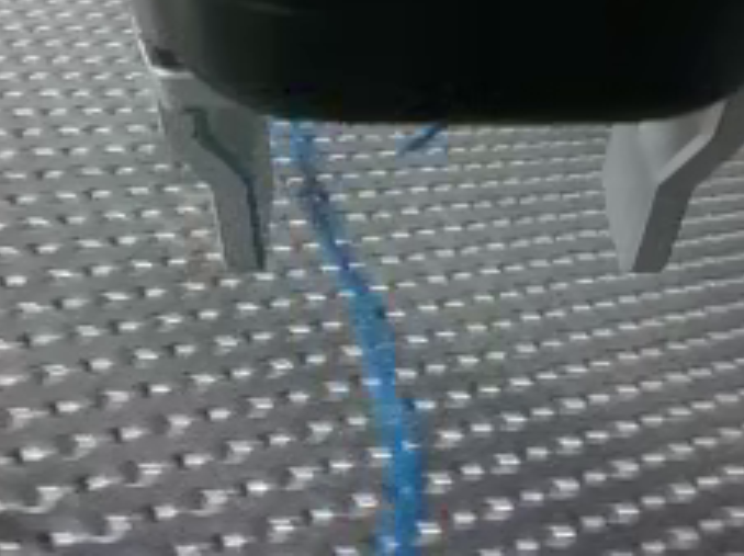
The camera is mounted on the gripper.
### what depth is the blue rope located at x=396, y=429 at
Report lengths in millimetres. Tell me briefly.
It's 326 mm away.

